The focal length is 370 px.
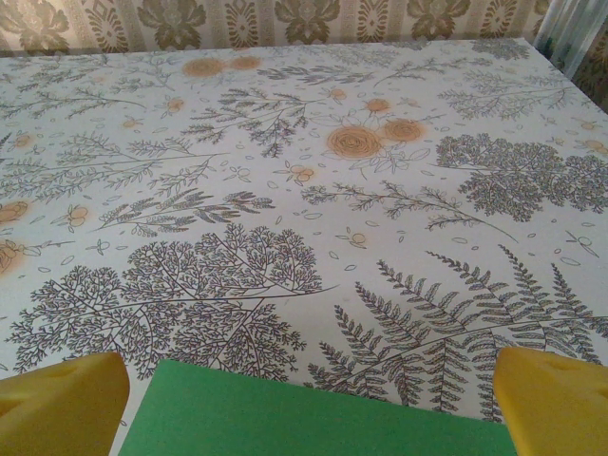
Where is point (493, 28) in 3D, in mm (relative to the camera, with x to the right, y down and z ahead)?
(209, -224, 411)

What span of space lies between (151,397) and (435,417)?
12.2 centimetres

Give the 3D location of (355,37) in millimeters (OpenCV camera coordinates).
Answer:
(54, -210, 407)

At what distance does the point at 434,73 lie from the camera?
348 millimetres

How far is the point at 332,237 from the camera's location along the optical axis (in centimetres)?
21.9

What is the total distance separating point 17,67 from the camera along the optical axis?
0.36 metres

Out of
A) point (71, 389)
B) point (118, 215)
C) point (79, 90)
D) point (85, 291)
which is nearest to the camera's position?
point (71, 389)

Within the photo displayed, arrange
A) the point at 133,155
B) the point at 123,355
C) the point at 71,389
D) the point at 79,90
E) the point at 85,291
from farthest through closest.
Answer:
1. the point at 79,90
2. the point at 133,155
3. the point at 85,291
4. the point at 123,355
5. the point at 71,389

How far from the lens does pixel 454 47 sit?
0.39 metres

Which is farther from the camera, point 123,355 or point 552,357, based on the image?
point 123,355

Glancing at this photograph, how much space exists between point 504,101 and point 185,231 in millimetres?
284

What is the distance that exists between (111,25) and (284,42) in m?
0.18

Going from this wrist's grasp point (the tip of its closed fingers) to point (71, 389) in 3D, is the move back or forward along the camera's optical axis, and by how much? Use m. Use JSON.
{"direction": "back", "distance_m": 0.020}

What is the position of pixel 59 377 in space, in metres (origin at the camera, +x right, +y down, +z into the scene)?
(-0.052, 0.031, 0.077)

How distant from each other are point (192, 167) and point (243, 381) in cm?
15.6

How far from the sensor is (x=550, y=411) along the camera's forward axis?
0.07m

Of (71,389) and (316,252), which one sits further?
(316,252)

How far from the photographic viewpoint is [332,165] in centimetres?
26.1

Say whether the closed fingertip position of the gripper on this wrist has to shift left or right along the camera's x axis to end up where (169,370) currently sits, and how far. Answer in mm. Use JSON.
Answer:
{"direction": "left", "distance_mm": 64}

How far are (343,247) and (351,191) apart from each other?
0.154 feet

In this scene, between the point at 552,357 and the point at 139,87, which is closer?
the point at 552,357

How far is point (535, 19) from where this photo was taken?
40.7 centimetres

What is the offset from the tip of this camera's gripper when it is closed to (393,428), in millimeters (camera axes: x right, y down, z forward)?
(35, 47, 59)

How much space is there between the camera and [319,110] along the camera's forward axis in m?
0.31

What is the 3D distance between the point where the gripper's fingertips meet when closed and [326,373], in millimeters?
80

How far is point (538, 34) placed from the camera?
0.42 metres

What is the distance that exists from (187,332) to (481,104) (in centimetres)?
29.0
